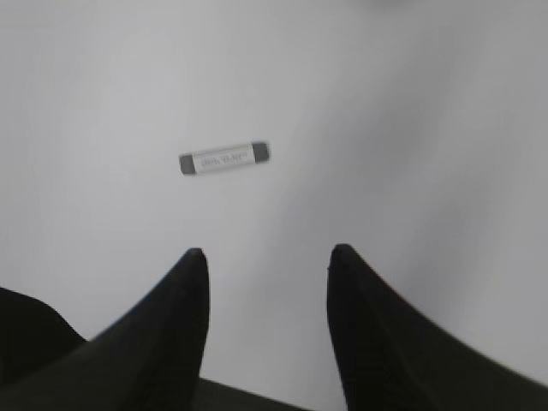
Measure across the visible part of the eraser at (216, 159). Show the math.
Physical span ~ 6.6 cm
Edges: (180, 166), (269, 151)
Apparent span = sqrt((269 - 180)**2 + (166 - 151)**2) = 90 px
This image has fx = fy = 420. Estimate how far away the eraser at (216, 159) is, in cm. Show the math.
Depth = focal length * physical span / apparent span = 420 * 6.6 / 90 = 30.8 cm
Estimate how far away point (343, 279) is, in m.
0.101
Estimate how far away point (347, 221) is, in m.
0.331
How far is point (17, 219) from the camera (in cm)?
31.4
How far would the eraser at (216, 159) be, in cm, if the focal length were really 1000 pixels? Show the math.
Depth = focal length * physical span / apparent span = 1000 * 6.6 / 90 = 73.3 cm
